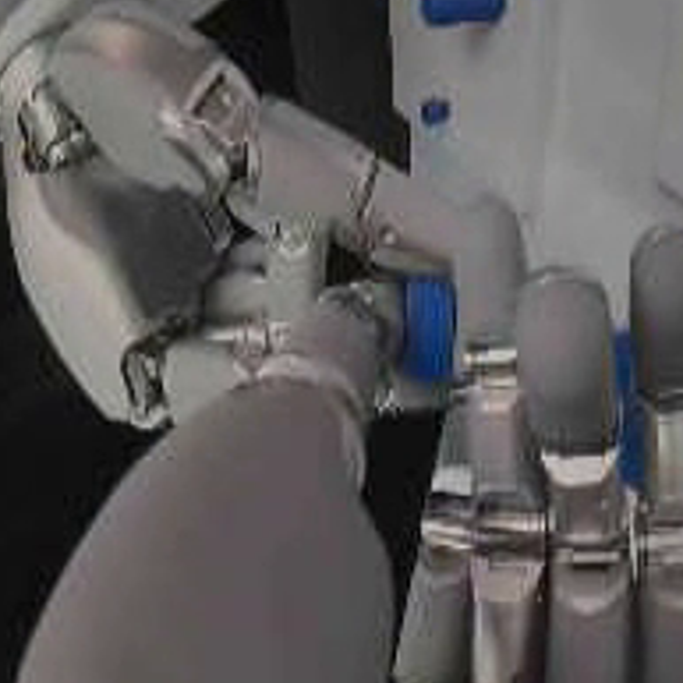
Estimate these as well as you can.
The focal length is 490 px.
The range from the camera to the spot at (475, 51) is 21.9cm.
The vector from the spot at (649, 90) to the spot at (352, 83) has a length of 34.5cm.
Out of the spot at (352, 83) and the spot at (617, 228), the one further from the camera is the spot at (352, 83).
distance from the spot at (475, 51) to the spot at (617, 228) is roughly 9.8cm
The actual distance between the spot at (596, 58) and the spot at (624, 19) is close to 2.0cm.
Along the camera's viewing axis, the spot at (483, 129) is 23.7cm out.
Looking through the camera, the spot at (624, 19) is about 14.4cm away.
